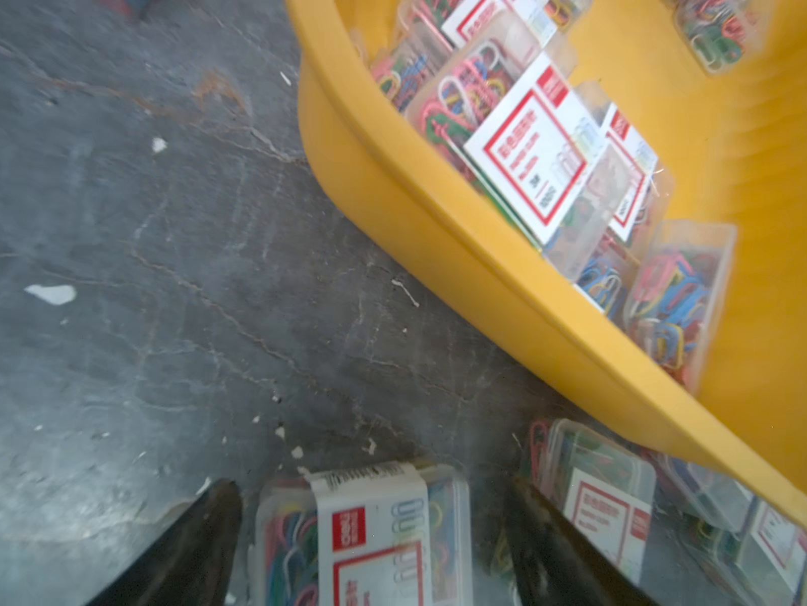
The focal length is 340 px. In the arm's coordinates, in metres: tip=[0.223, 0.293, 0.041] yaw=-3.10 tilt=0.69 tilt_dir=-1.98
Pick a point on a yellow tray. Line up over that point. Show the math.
Yellow tray: pixel (757, 135)
Going straight down, the gripper lands at: (363, 483)
Error right in the image ~ 0.244 m
Error up in the image ~ 0.161 m
Image right, in the arm's axes = (cos(yaw), sin(yaw)) = (cos(-3.10), sin(-3.10)) = (-0.999, -0.042)
Image up, in the arm's axes = (-sin(yaw), cos(yaw)) = (0.042, -0.999)
Move = error right * image right + error up * image up = 0.244 * (-0.999, -0.042) + 0.161 * (0.042, -0.999) = (-0.237, -0.171) m
Target = tip + move = (0.223, 0.293) + (-0.237, -0.171) = (-0.014, 0.122) m
Distance to move = sqrt((-0.237)**2 + (-0.171)**2) = 0.292 m
Lined up to begin with (within 0.02 m)? 0.292 >= 0.02, so no
